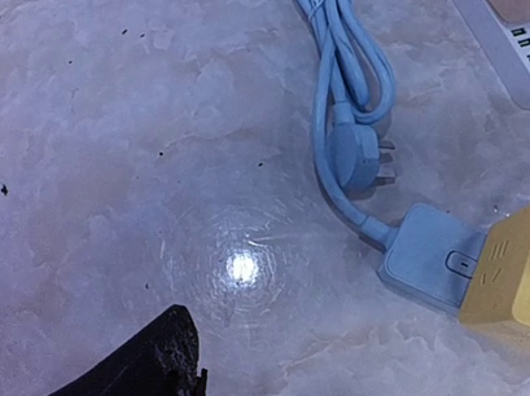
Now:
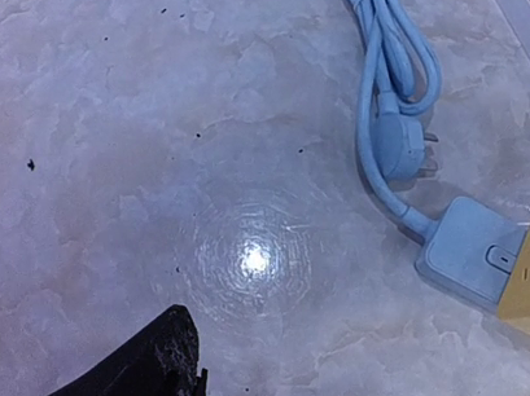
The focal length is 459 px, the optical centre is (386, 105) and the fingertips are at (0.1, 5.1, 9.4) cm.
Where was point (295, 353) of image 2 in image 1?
[264, 363]
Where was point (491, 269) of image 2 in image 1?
[451, 275]
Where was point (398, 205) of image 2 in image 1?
[356, 214]
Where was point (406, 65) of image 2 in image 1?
[358, 75]
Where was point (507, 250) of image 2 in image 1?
[467, 255]
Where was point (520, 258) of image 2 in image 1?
[480, 262]
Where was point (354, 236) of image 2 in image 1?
[316, 246]
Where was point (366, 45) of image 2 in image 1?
[320, 56]
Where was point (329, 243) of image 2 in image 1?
[292, 254]
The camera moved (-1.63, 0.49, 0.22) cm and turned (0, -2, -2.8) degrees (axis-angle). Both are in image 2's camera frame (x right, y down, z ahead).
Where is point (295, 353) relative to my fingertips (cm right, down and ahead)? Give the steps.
Match in image 1: (264, 363)
Lens distortion: too large to triangulate
Estimated depth ≈ 20.4 cm
Right of the camera ≈ -4.5 cm
Down from the camera ≈ 12.4 cm
From the fingertips = (right, down, depth) − fingertips = (-4.5, 12.4, 20.4) − (0.1, 5.1, 9.4) = (-4.6, 7.3, 11.0) cm
Is that point where the fingertips would close? no
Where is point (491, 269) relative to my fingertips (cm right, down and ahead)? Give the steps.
Match in image 1: (451, 275)
Lens distortion: too large to triangulate
Estimated depth ≈ 21.8 cm
Right of the camera ≈ 5.3 cm
Down from the camera ≈ 8.3 cm
From the fingertips = (right, down, depth) − fingertips = (5.3, 8.3, 21.8) − (0.1, 5.1, 9.4) = (5.2, 3.2, 12.4) cm
Is that point where the fingertips would close? no
